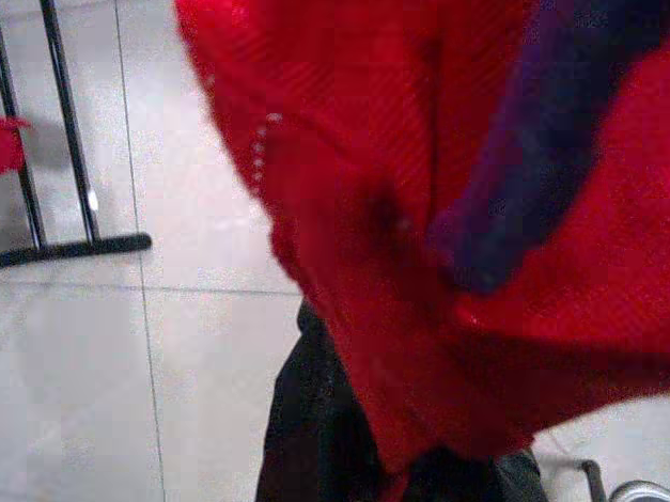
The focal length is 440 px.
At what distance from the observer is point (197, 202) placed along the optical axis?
0.776m

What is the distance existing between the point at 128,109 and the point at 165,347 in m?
0.453

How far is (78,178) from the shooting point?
801mm

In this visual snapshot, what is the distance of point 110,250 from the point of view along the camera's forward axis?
82.9 centimetres

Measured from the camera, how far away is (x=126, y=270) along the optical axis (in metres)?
0.836

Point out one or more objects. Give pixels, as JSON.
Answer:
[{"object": "purple hanger", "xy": [527, 153]}]

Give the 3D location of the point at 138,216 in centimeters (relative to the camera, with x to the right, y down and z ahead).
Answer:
(-36.4, -6.4, 80.3)

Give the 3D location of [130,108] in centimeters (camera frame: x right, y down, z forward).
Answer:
(-35.8, -25.0, 75.8)

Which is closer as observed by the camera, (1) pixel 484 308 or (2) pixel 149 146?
(1) pixel 484 308

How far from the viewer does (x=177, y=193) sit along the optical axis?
780 millimetres

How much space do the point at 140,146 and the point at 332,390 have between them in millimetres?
814

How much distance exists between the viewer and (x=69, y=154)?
79.1 cm

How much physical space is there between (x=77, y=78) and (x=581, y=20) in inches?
35.67

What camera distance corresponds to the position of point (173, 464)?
2.963 ft

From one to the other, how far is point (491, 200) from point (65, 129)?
91.4cm

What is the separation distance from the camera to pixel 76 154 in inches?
31.14

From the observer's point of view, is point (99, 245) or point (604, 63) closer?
point (604, 63)
